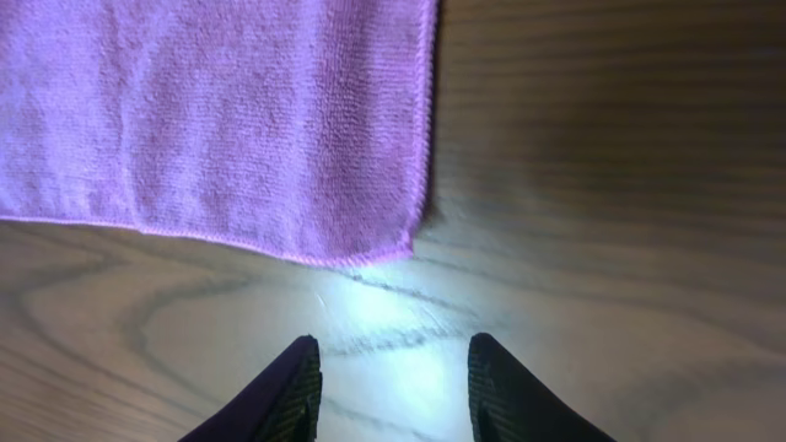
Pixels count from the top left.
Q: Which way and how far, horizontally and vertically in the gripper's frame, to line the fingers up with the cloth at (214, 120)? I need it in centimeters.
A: left by 7.4 / up by 4.0
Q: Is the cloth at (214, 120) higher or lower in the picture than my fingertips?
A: higher
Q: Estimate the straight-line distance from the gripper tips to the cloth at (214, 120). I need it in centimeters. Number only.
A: 12.8
